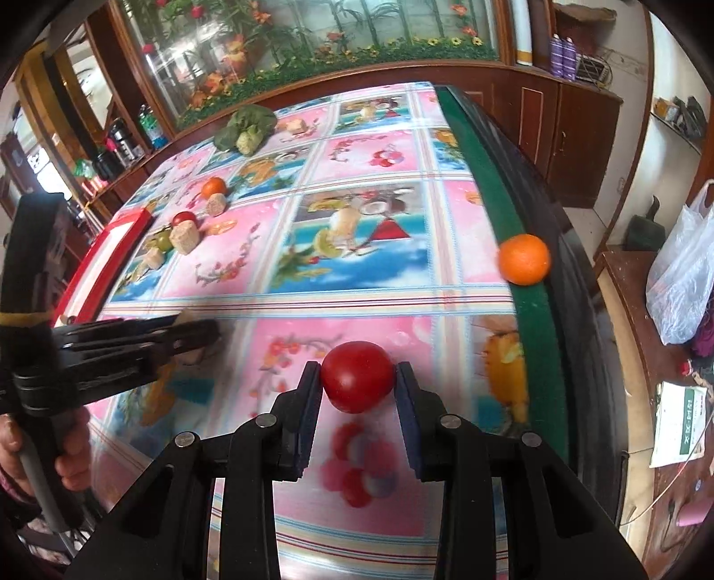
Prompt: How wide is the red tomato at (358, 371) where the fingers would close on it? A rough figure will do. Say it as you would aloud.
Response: Three centimetres.

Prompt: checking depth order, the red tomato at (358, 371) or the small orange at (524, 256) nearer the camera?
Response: The red tomato.

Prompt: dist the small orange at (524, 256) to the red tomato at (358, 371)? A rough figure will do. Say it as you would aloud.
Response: Twelve centimetres.

